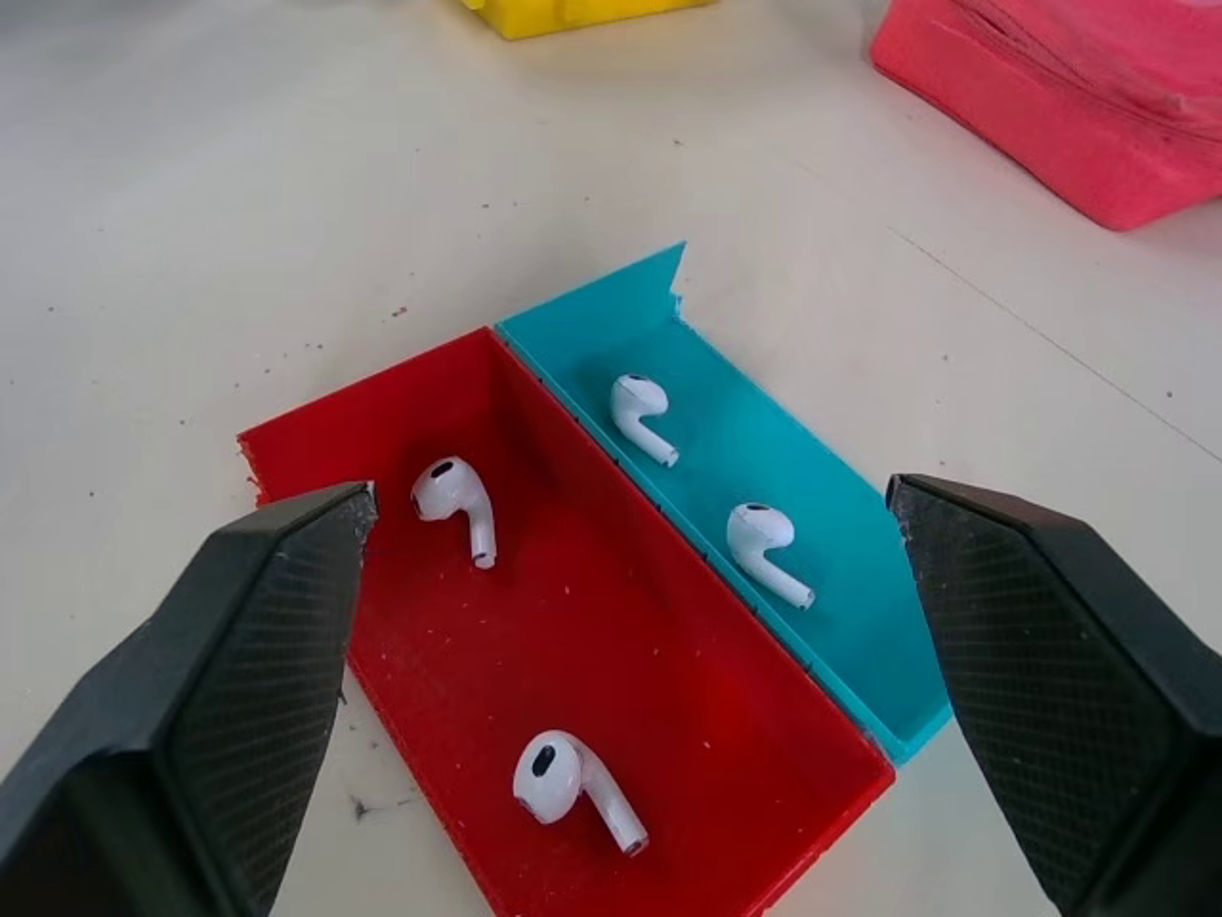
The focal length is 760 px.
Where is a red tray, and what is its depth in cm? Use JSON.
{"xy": [600, 631], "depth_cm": 20.3}
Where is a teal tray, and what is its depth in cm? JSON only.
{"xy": [783, 476], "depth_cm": 24.1}
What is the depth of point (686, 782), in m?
0.18
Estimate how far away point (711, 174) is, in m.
0.34
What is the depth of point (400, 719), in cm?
18.3
